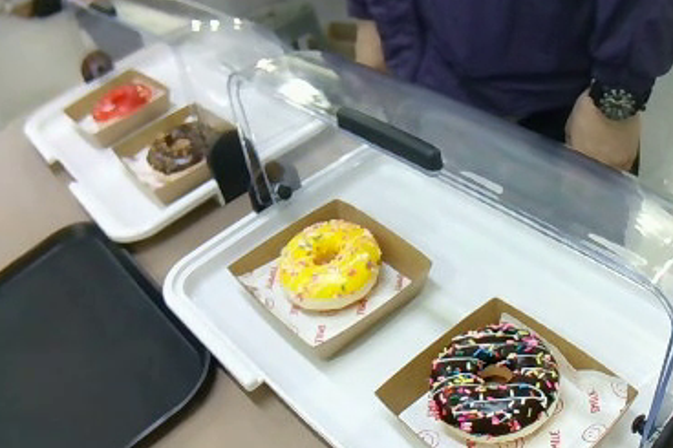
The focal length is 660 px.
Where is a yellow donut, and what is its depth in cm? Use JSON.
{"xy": [330, 266], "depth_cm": 56.4}
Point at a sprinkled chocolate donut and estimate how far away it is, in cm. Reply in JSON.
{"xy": [496, 375], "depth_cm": 46.1}
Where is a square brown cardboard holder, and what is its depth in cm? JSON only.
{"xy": [403, 256], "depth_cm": 58.2}
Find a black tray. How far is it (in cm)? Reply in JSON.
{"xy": [61, 361], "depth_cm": 56.6}
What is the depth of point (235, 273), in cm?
60.0
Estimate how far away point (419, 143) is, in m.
0.396
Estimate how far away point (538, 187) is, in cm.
37.9
